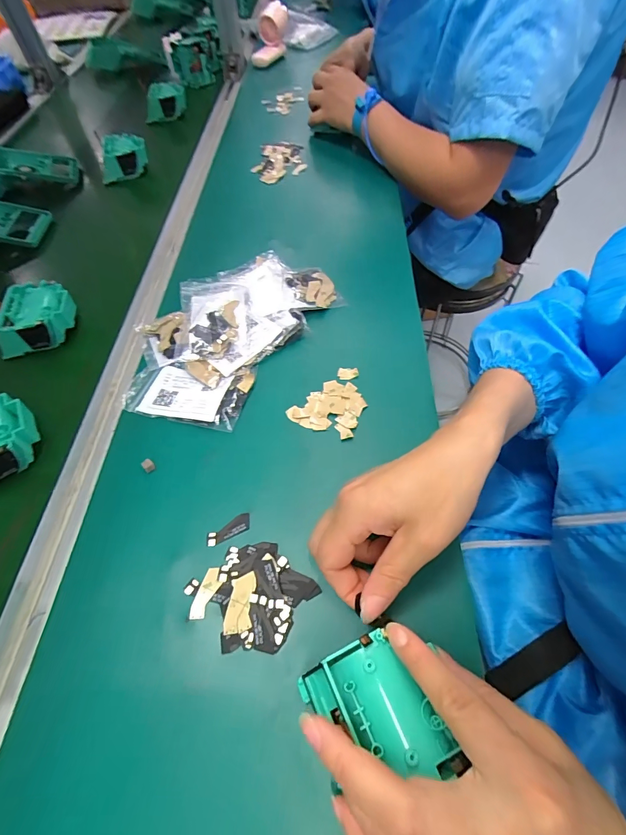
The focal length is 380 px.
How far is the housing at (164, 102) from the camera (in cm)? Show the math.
Edge pixels: (166, 81), (166, 122)
Actual span ≈ 8.0 cm
Apparent span = 122 − 81 = 41 px
Depth = focal length × actual span / apparent span = 380 × 8.0 / 41 = 74.1 cm
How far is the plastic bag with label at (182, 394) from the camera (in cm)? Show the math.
Edge pixels: (133, 380), (246, 402)
Actual span ≈ 11.1 cm
Apparent span = √((246 − 133)² + (402 − 380)²) = 115 px
Depth = focal length × actual span / apparent span = 380 × 11.1 / 115 = 36.7 cm
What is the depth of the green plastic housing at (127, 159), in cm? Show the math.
Edge pixels: (124, 133), (124, 181)
Actual span ≈ 7.8 cm
Apparent span = 181 − 133 = 48 px
Depth = focal length × actual span / apparent span = 380 × 7.8 / 48 = 61.8 cm
